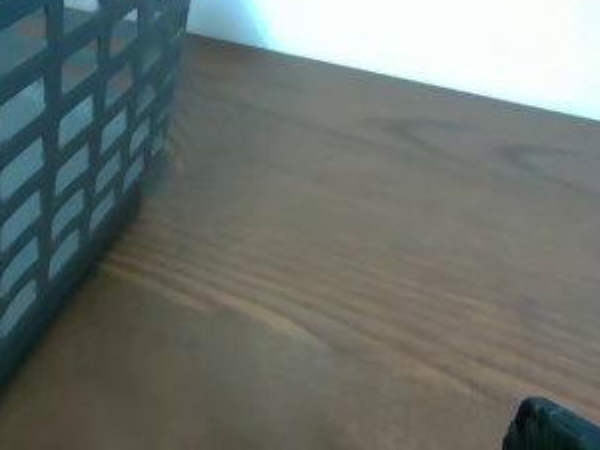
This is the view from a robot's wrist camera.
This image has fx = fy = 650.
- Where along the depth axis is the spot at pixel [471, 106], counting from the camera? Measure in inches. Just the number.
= 23.3
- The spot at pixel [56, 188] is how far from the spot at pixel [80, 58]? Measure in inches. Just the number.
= 2.0
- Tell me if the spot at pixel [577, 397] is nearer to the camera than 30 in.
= yes
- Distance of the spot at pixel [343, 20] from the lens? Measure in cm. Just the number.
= 60.2
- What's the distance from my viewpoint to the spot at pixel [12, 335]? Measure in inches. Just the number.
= 9.8
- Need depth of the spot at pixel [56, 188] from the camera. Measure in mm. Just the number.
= 245
